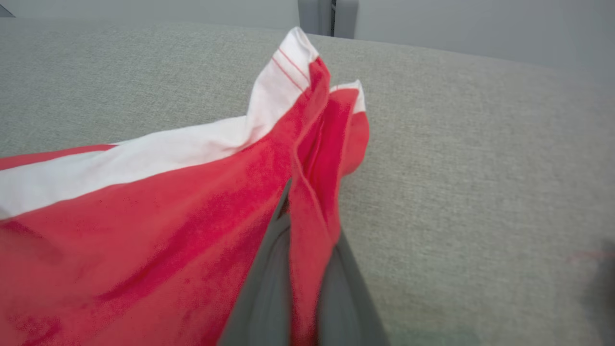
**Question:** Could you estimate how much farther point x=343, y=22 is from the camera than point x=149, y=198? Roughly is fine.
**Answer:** 318 mm.

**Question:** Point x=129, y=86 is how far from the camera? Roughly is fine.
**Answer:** 181 mm.

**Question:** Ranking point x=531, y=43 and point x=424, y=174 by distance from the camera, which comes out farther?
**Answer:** Point x=531, y=43.

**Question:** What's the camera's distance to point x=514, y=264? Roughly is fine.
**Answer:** 115 mm.

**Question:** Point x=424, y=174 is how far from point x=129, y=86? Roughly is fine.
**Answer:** 224 mm.

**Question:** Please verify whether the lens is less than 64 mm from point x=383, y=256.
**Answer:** No.

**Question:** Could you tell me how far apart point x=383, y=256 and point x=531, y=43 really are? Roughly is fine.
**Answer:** 507 mm.

